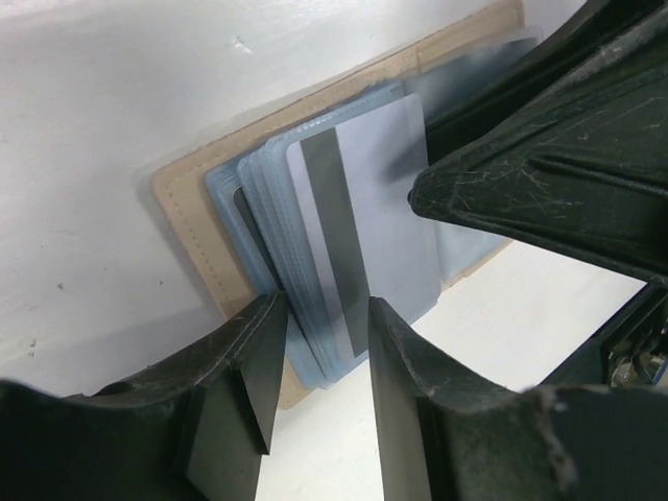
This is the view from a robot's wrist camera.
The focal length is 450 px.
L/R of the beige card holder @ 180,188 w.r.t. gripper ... left
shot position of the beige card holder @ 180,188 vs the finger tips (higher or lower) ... higher
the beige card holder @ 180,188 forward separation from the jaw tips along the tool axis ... 0.014 metres
